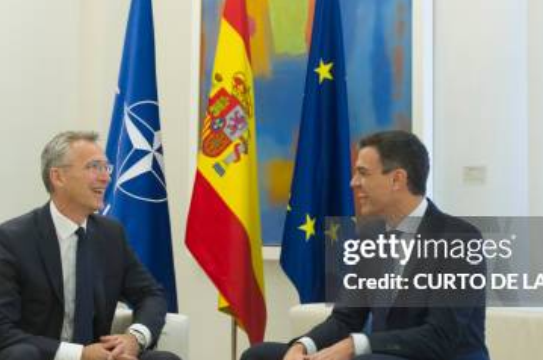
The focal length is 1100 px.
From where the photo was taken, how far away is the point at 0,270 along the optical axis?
3229 millimetres

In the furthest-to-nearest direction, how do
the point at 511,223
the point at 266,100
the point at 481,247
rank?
the point at 266,100 > the point at 511,223 > the point at 481,247

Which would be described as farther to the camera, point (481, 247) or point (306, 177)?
point (306, 177)

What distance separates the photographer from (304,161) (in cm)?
443

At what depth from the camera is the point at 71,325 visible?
10.9ft

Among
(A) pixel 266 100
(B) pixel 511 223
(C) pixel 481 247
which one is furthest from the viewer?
(A) pixel 266 100

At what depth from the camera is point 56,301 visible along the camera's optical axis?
3.28m

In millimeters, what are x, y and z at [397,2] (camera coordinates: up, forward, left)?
(747, 4636, -528)

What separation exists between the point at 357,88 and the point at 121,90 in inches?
40.7

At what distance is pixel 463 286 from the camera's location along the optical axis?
10.1ft

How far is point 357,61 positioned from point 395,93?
0.82 ft

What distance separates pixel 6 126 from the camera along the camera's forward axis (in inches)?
216

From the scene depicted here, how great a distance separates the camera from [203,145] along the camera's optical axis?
454 centimetres

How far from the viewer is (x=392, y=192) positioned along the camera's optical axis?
3.33 meters

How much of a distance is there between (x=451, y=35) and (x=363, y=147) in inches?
50.8

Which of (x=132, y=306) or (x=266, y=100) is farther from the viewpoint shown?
(x=266, y=100)

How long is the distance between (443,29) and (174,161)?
1684 millimetres

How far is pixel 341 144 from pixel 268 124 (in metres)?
0.76

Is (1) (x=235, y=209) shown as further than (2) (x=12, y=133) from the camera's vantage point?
No

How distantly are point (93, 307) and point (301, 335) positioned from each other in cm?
75

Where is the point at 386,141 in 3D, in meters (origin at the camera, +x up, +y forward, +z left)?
(0.12, 3.37, -0.35)

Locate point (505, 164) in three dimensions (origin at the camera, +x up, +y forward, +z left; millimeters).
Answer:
(63, 4346, -919)

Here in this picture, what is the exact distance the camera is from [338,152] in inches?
174
